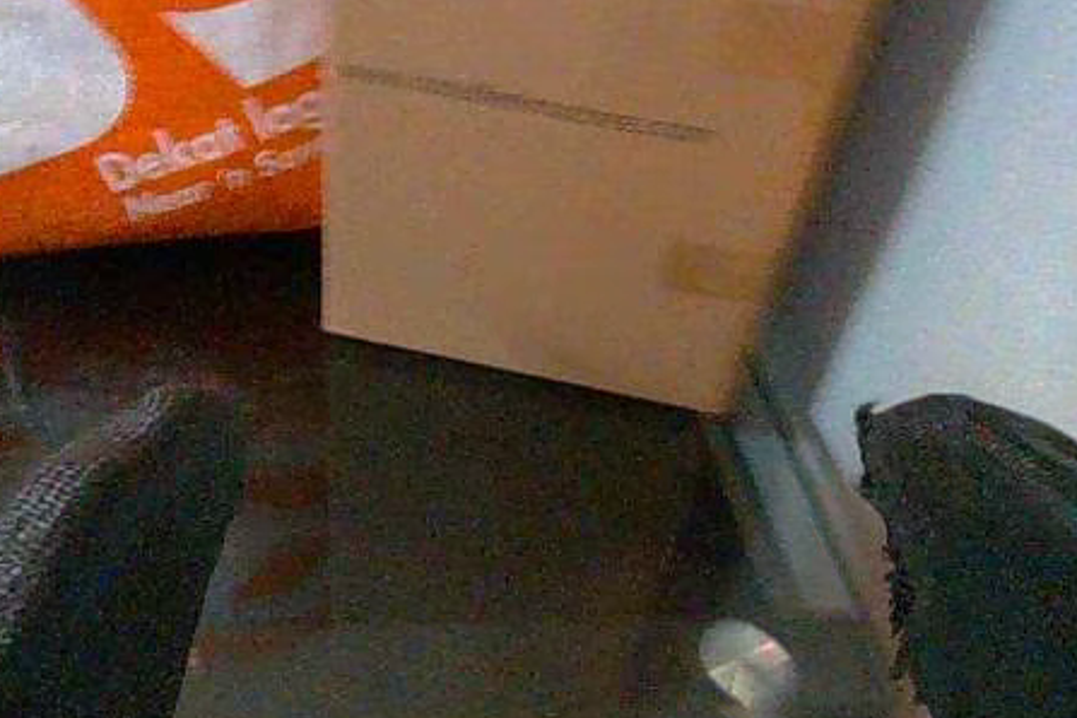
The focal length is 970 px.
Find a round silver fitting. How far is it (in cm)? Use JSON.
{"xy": [745, 663], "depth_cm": 31.5}
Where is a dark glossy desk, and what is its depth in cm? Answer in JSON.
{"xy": [434, 560], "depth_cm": 33.5}
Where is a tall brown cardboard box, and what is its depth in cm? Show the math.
Location: (618, 34)
Edges: (329, 85), (852, 90)
Apparent span = sqrt((852 - 329)^2 + (90 - 85)^2) = 523 px
Physical span ≈ 18.0 cm
Depth = focal length * physical span / apparent span = 970 * 18.0 / 523 = 33.4 cm
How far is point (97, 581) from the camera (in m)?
0.068
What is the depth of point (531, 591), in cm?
32.9
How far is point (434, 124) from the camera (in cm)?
34.7
